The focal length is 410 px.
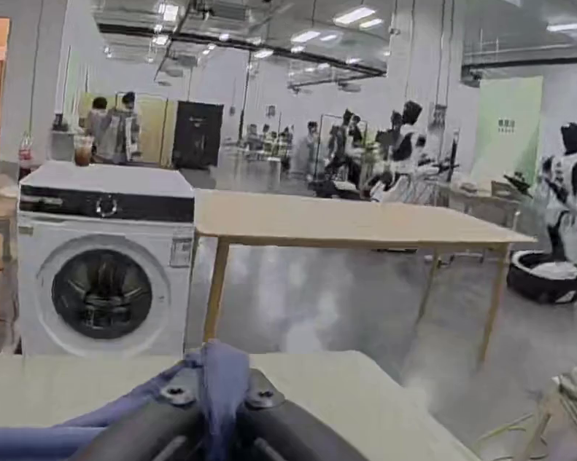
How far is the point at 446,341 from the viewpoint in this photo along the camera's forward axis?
2516 mm

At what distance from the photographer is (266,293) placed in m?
2.998

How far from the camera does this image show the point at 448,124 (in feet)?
21.200

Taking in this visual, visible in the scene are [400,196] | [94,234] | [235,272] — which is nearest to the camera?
[94,234]

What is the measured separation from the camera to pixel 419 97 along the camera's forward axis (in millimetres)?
6258

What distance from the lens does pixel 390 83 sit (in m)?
6.627

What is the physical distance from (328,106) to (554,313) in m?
5.891

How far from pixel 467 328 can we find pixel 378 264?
4.500 feet

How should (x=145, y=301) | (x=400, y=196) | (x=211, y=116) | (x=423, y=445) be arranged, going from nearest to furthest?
1. (x=423, y=445)
2. (x=145, y=301)
3. (x=400, y=196)
4. (x=211, y=116)

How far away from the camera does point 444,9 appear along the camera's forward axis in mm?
5985

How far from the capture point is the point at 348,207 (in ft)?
7.130

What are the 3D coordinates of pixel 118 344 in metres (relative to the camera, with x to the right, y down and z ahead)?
(-0.590, 0.420, 1.361)

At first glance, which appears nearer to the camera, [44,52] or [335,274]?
[335,274]

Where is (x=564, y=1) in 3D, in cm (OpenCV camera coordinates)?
(582.5, -435.6, 644.1)

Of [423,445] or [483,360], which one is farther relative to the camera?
[483,360]

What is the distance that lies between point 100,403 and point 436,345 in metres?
2.241

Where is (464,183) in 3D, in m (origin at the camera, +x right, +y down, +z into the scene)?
(2.083, -0.515, 4.639)

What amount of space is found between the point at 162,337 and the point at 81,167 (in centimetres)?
76.2

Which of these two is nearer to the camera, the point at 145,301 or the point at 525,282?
the point at 145,301

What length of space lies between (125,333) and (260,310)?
1397mm

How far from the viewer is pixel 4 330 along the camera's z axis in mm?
1679

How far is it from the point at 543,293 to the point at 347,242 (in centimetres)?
268.9

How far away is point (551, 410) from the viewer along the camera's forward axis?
127.8 centimetres
